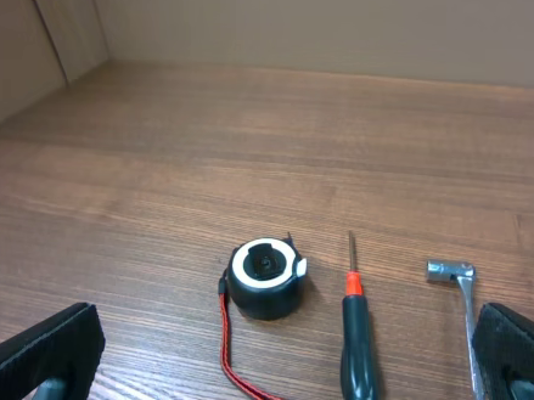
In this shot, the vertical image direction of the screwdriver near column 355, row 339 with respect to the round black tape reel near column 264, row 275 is down.
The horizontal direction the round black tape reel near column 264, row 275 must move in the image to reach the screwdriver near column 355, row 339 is right.
